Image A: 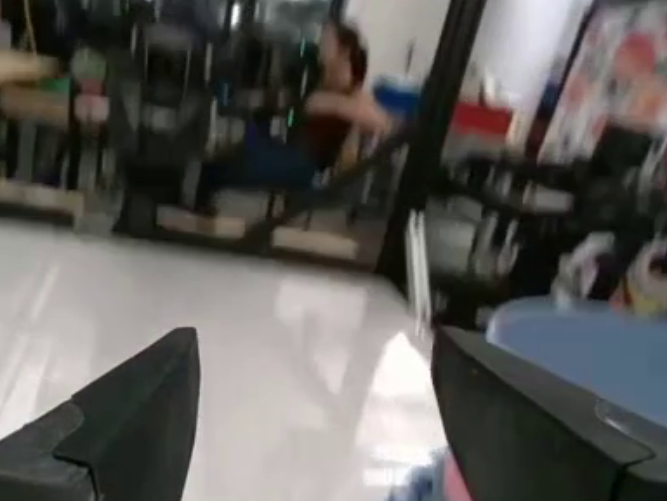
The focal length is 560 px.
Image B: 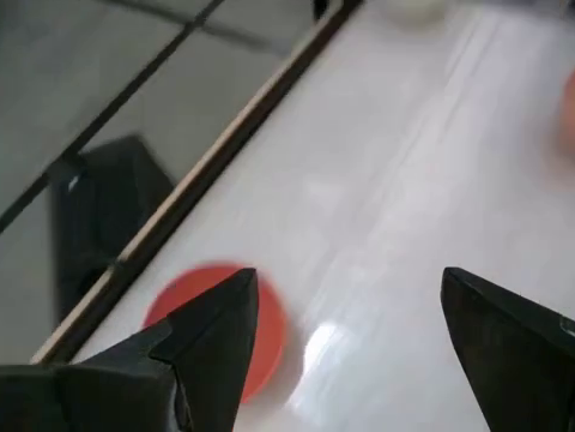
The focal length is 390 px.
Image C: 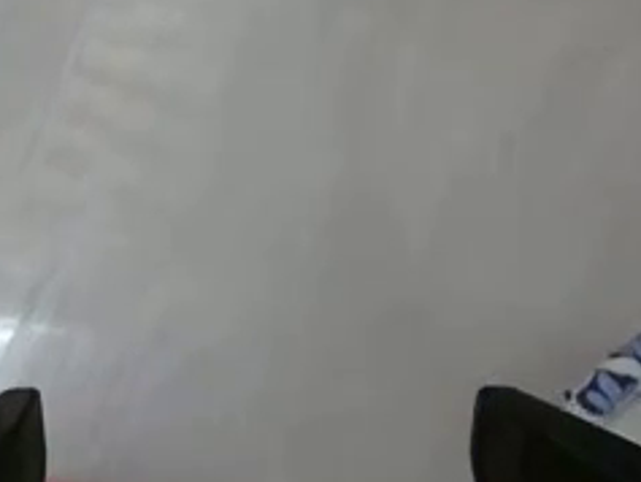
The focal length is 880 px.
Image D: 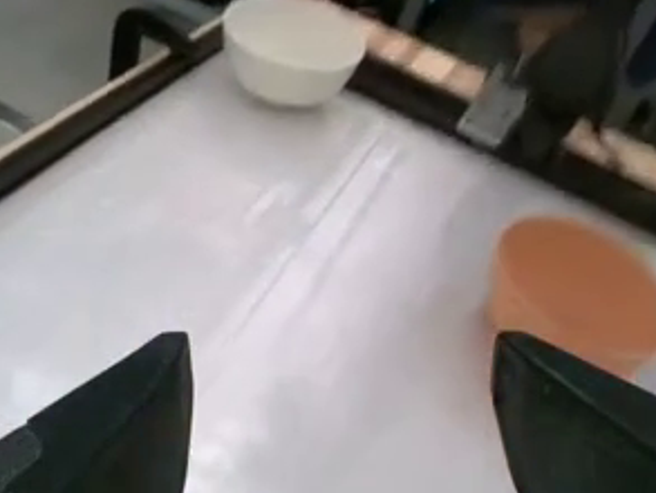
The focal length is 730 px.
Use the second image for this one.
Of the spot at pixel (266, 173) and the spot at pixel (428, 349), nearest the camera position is the spot at pixel (428, 349).
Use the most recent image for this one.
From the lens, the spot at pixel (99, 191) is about 24.9 inches away.
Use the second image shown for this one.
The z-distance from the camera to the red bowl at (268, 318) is 16.5 inches.
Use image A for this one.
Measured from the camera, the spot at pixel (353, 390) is 20.9 inches away.
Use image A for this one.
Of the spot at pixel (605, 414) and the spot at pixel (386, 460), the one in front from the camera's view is the spot at pixel (605, 414).
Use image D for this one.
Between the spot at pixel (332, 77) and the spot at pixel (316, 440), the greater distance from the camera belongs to the spot at pixel (332, 77).
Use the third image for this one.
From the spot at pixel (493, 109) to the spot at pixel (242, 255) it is 6.1 inches.
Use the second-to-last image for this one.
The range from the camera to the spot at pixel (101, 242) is 15.8 inches.
